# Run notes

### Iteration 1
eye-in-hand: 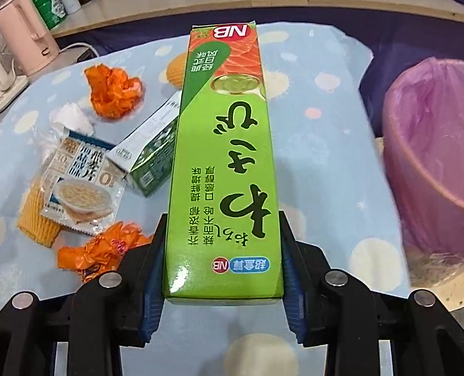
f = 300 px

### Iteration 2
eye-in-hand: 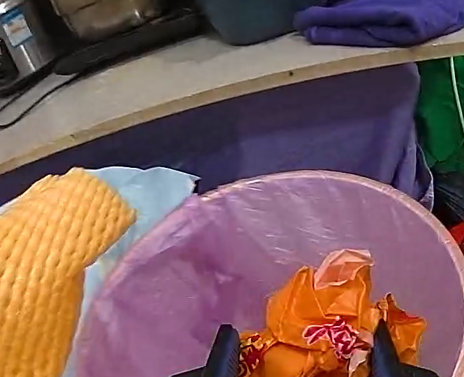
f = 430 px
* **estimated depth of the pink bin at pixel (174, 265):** 33 cm
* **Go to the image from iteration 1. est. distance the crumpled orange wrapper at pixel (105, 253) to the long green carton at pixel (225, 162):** 18 cm
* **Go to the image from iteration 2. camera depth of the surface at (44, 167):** 56 cm
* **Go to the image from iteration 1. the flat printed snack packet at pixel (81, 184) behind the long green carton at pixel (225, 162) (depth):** 18 cm
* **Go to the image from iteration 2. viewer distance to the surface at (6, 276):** 13 cm
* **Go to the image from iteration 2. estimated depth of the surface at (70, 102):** 64 cm
